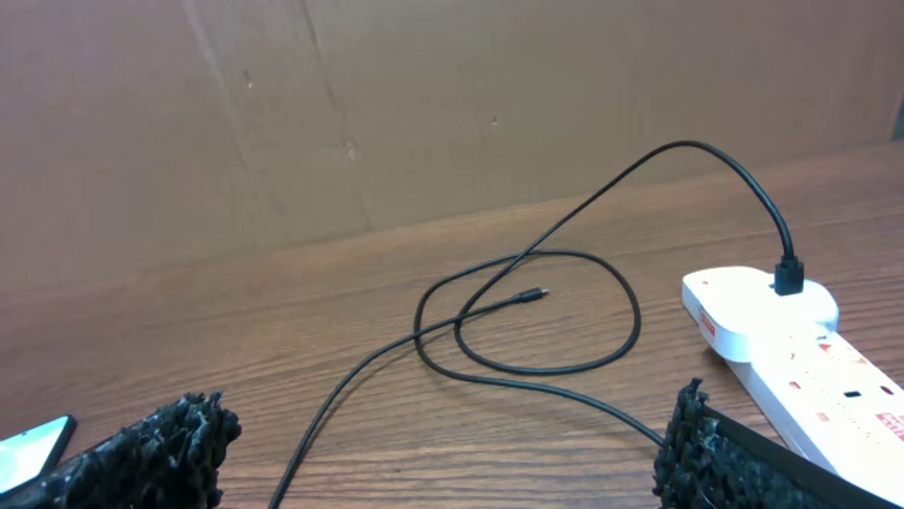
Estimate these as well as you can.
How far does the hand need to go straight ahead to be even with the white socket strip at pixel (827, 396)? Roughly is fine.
120 millimeters
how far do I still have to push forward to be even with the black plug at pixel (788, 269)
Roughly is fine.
169 millimeters
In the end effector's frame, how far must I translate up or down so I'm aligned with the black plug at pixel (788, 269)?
down by 49 millimeters
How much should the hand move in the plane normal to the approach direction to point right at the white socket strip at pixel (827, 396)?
right by 204 millimeters, then down by 101 millimeters
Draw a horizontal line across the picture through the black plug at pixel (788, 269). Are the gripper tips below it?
yes
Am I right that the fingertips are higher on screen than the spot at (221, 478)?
yes
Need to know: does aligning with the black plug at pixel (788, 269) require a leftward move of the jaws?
no
